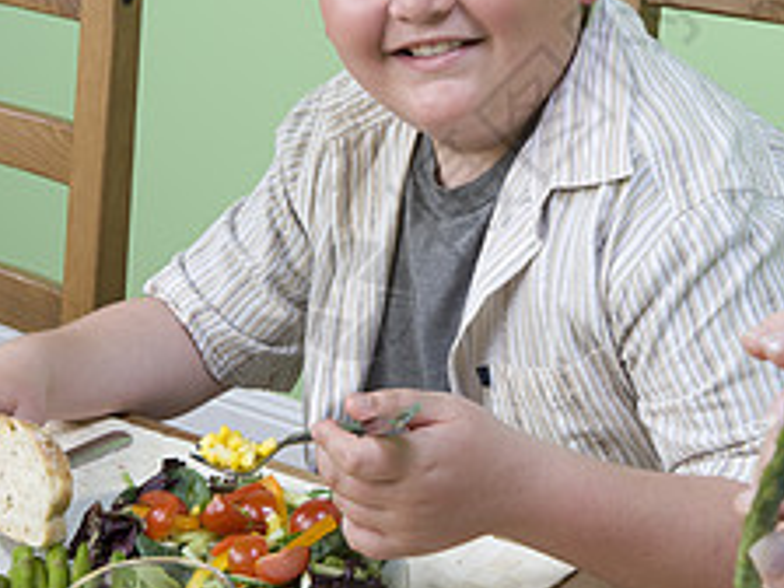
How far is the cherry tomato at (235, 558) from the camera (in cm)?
116.9
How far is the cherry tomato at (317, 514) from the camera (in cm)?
122.4
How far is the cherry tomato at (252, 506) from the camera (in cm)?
124.3
